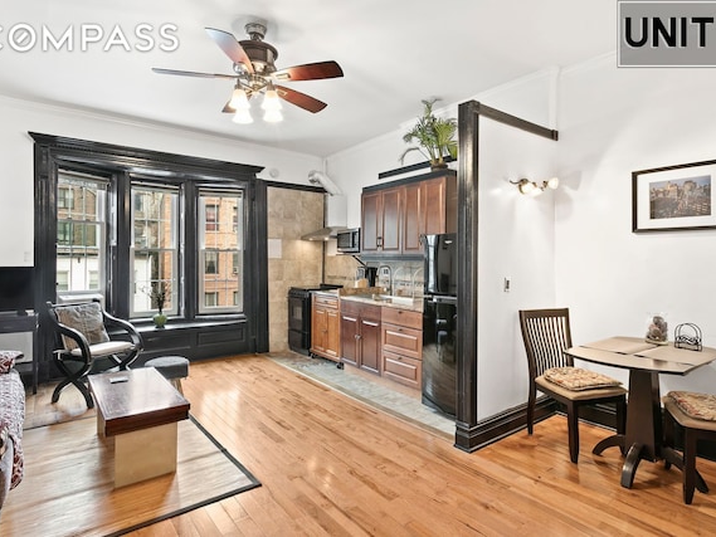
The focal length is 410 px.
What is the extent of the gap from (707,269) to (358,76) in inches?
124

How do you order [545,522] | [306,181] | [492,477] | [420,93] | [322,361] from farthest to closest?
[306,181] > [322,361] > [420,93] > [492,477] > [545,522]

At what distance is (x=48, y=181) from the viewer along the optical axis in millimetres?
4480

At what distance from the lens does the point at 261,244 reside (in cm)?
599

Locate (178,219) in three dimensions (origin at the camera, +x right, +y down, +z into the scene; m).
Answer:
(-2.53, -0.69, 5.75)

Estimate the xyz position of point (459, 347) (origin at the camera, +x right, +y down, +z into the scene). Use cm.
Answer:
(77, 60, 309)

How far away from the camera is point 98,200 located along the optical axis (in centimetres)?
518

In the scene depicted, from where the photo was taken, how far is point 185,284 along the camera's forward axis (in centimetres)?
572

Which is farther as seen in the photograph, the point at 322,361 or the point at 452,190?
the point at 322,361

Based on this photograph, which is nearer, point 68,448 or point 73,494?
point 73,494

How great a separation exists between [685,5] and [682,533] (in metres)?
3.26

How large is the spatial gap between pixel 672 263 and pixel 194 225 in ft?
17.8

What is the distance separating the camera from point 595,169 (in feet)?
11.3

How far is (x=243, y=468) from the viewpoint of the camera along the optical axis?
2.66 meters

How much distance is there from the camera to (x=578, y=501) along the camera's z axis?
2.33 metres

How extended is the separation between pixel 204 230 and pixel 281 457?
3.96m

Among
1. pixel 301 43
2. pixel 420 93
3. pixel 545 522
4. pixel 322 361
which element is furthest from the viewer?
pixel 322 361

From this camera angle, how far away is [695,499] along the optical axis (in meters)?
2.34

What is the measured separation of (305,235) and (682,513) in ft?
16.9

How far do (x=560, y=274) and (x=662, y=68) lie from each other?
5.70 ft

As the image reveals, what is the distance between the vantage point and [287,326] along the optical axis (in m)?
6.26

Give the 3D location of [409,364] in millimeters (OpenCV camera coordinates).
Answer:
(517, 961, 4120)
